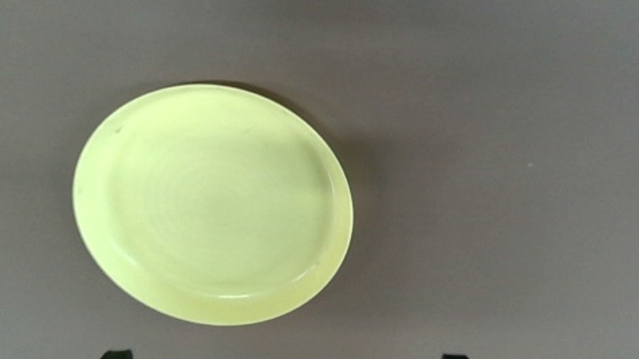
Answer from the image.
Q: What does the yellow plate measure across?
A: roughly 0.186 m
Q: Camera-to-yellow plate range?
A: roughly 0.361 m
